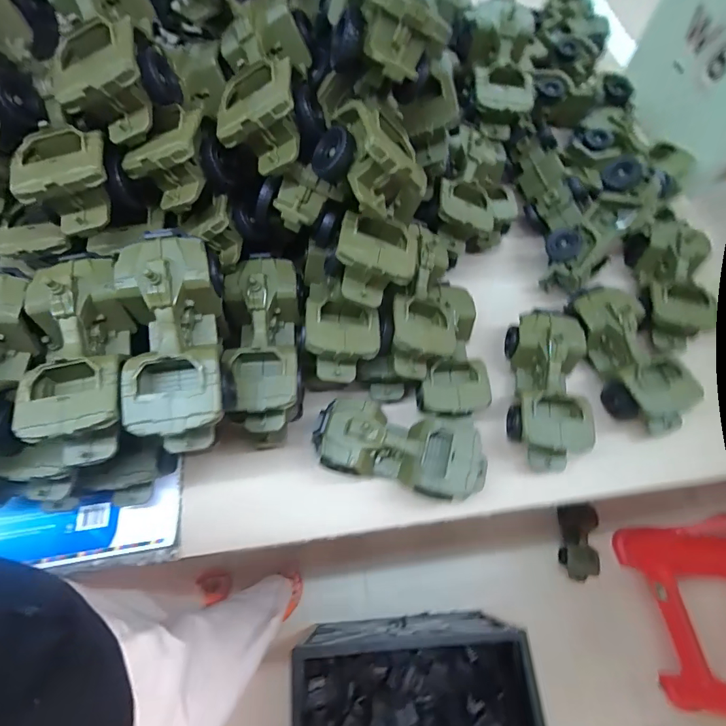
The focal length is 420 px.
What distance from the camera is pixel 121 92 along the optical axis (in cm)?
34.3

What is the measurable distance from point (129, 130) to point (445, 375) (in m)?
0.403

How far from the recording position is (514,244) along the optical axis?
2.152 ft

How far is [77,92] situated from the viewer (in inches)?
13.04

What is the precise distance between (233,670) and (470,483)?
13.13 inches

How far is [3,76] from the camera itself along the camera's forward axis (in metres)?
0.351

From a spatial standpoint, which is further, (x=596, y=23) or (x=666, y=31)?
(x=596, y=23)

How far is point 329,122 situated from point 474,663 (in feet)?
3.123

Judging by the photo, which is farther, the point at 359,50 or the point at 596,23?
the point at 596,23

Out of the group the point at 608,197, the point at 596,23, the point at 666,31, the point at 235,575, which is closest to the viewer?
the point at 608,197

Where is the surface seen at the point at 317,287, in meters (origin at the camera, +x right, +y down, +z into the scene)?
(-0.054, -0.090, 0.500)

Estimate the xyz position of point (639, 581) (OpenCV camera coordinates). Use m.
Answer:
(0.700, 0.551, 1.056)

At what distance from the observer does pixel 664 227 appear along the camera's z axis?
585mm

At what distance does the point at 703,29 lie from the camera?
61.0 cm

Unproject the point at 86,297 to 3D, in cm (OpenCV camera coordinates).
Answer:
(-24.7, -5.8, 37.4)

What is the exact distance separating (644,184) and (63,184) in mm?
639

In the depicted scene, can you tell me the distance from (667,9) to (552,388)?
2.166 ft

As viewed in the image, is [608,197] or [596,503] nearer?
[608,197]

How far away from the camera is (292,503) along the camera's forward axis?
0.498 metres

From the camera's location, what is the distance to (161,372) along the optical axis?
14.61 inches

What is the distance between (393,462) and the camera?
1.613ft

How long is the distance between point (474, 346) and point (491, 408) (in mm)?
93

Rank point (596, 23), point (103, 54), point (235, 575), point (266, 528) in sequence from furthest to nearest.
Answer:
point (235, 575)
point (596, 23)
point (266, 528)
point (103, 54)
